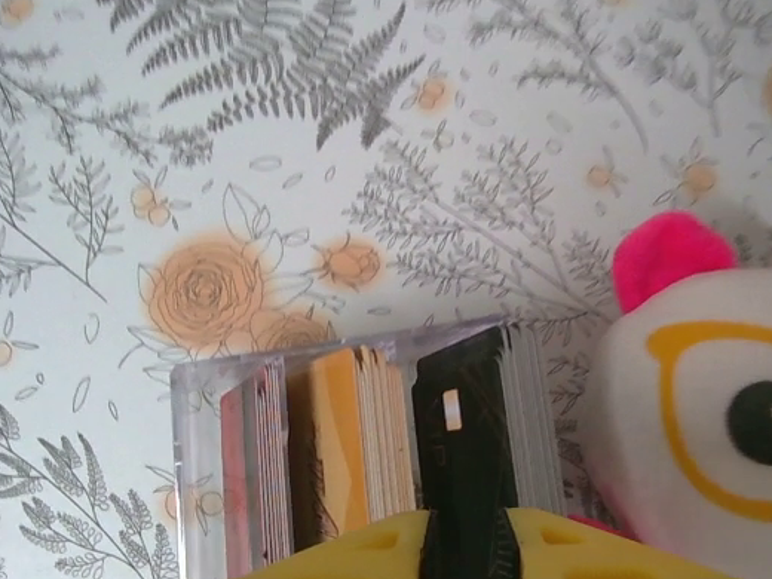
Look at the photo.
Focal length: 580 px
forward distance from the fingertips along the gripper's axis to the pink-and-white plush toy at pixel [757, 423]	0.047m
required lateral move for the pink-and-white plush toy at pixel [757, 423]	right
